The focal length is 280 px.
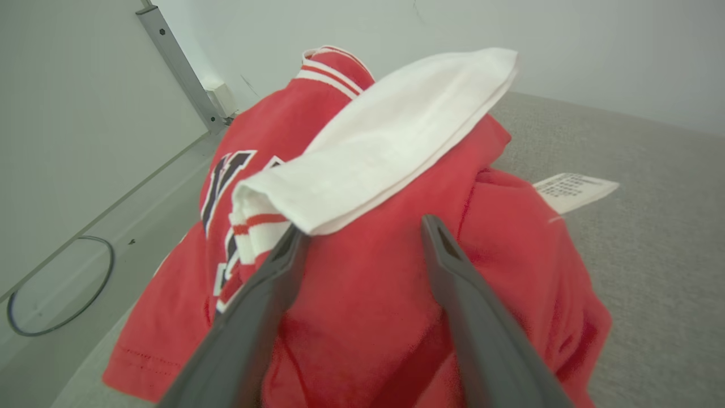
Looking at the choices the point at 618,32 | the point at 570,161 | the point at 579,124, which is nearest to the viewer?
the point at 570,161

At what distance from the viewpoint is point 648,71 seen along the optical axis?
1.034 ft

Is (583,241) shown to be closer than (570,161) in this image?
Yes

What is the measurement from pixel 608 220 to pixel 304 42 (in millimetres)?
542

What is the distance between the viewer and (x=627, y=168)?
20.1cm

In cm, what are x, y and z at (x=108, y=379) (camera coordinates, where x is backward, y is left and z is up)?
(-13.9, 13.9, -8.8)

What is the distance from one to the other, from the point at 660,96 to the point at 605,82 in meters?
0.068

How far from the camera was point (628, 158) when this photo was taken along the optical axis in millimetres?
209

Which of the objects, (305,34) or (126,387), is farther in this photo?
(305,34)

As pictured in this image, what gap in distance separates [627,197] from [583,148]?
59mm

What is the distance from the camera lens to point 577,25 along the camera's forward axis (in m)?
0.320

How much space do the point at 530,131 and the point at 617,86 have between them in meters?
0.227

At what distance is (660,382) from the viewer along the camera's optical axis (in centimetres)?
11.4

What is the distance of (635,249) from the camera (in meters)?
0.156

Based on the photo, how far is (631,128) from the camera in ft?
0.792

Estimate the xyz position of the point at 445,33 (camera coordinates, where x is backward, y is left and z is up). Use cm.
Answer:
(-39.1, -11.9, 26.9)

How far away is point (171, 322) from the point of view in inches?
5.60
